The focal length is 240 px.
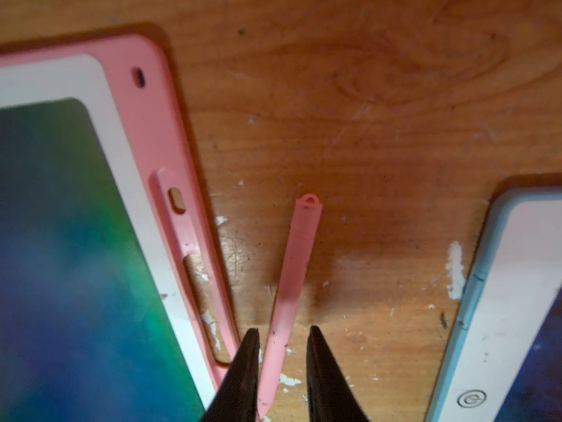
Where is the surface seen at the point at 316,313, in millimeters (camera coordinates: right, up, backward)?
(15, -40, -100)

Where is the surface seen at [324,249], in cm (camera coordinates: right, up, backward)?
(1.6, -1.3, -8.8)

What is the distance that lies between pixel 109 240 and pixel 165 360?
61mm

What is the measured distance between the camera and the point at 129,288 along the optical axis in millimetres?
96

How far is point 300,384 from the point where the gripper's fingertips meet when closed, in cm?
4.0

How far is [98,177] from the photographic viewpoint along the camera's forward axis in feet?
0.257

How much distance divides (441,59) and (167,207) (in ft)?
0.309

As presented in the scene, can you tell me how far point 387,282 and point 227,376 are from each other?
65mm

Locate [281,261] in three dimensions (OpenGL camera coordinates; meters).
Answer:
(0.000, -0.018, -0.091)

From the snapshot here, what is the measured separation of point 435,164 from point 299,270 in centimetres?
5.6

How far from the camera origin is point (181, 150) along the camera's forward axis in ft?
0.242

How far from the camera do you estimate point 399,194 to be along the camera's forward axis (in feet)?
0.258

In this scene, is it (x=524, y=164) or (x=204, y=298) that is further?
(x=204, y=298)

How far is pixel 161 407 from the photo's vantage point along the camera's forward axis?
0.414ft

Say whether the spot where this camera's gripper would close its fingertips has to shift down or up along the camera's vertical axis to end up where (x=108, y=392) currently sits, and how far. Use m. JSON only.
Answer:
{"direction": "down", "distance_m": 0.037}

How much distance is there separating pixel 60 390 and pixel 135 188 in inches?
4.75

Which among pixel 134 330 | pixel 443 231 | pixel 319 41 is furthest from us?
pixel 134 330

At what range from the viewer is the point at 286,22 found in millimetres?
62

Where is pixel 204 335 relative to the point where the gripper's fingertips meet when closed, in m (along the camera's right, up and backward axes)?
(-0.036, -0.002, -0.011)

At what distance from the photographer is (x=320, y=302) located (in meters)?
0.098

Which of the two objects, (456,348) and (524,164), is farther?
(456,348)

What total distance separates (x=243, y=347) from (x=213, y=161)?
60 millimetres

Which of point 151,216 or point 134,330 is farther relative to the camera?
point 134,330

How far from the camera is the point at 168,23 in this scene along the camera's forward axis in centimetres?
6.3

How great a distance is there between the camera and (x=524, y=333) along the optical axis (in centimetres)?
9.4

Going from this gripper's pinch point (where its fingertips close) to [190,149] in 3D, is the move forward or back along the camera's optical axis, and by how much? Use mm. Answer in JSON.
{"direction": "back", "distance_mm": 20}

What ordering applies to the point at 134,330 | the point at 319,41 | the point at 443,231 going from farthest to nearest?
the point at 134,330
the point at 443,231
the point at 319,41
